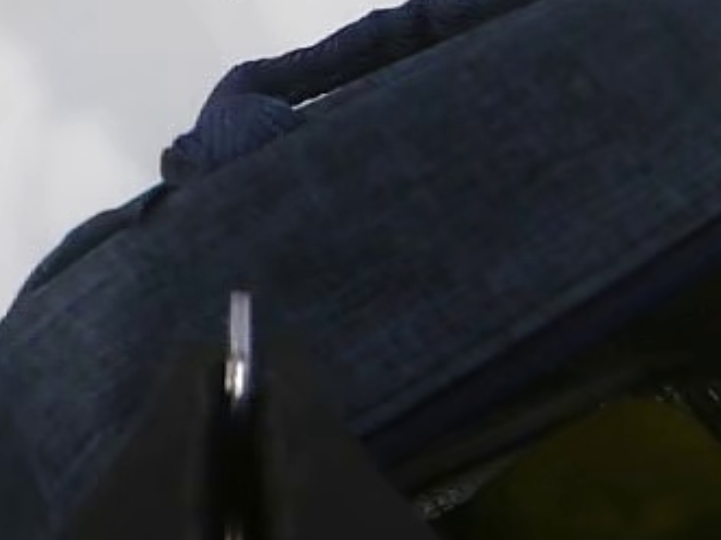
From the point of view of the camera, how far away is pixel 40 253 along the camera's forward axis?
1.436ft

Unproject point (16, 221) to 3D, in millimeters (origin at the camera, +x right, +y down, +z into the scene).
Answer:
(-149, -21, 451)

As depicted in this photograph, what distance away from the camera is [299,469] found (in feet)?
0.30

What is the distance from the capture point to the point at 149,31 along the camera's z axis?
1.742 ft

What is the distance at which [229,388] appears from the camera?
0.11m

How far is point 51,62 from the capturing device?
0.52 metres

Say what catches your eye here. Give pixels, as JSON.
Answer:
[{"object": "lemon", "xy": [602, 493]}]

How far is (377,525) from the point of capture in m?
0.08

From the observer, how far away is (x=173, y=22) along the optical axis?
535 millimetres

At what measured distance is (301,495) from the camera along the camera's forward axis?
8.8 cm
